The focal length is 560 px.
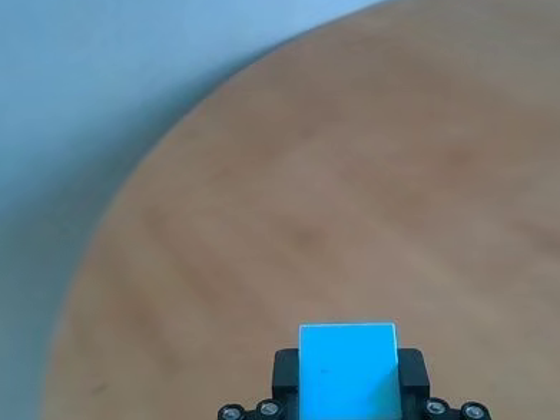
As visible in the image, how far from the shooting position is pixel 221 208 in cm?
36.6

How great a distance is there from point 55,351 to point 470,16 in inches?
15.14

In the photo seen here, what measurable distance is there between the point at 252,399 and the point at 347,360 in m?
0.130

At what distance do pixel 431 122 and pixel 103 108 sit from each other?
0.266 meters

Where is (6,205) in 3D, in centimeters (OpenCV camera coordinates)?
(-23.8, -0.4, 50.3)

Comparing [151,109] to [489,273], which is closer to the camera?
[489,273]

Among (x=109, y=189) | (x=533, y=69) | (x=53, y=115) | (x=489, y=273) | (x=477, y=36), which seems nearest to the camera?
(x=489, y=273)

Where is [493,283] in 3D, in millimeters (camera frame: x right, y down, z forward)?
(111, 38, 284)

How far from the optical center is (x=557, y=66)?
14.99 inches

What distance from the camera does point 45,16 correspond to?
0.410 meters

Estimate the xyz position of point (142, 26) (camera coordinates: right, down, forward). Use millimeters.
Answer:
(-104, -140, 437)

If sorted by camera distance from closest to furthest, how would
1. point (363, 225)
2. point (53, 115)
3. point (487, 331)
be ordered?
1. point (487, 331)
2. point (363, 225)
3. point (53, 115)

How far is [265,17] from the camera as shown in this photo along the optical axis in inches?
18.27

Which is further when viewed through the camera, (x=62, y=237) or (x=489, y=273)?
(x=62, y=237)

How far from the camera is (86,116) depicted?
472 millimetres

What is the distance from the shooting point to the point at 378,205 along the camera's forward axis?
33.7cm

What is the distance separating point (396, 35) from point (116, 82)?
0.747ft

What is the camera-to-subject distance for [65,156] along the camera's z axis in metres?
0.490

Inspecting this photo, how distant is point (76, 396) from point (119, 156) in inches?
10.11

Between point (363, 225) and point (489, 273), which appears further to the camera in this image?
point (363, 225)

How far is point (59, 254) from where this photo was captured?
1.835 ft

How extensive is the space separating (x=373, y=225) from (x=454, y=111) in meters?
0.110

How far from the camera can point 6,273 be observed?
1.812ft
